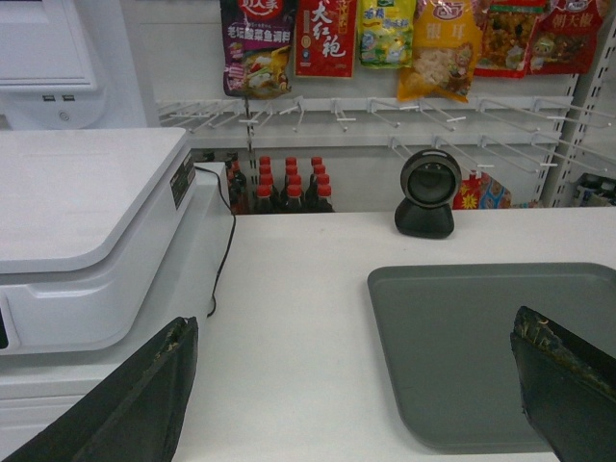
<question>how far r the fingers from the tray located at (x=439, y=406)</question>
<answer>~303 mm.</answer>
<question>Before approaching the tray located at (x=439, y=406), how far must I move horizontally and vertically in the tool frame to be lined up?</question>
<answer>104 mm to the right, 241 mm down.</answer>
